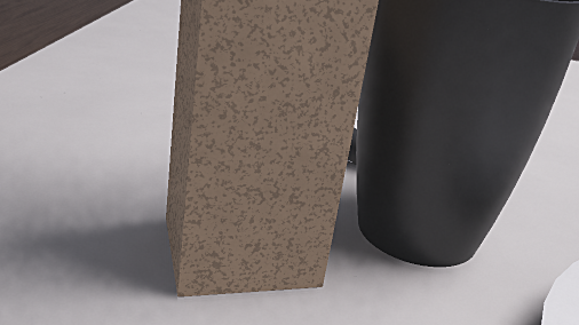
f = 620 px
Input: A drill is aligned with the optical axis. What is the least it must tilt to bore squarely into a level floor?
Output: 64 deg
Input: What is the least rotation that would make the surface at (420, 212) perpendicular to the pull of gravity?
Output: 79 deg
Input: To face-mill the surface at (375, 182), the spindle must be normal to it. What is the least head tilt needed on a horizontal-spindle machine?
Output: 10 deg
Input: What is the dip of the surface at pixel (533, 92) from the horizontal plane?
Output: 87 deg
